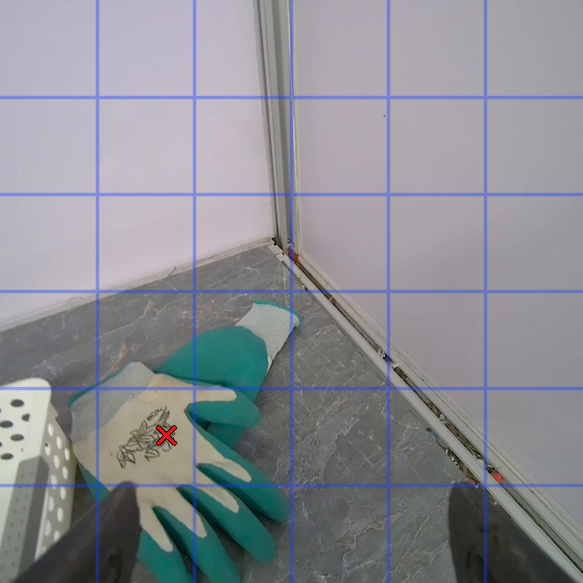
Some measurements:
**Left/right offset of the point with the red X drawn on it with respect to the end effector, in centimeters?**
9.7 cm to the left

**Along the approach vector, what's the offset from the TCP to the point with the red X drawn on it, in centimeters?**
13.9 cm

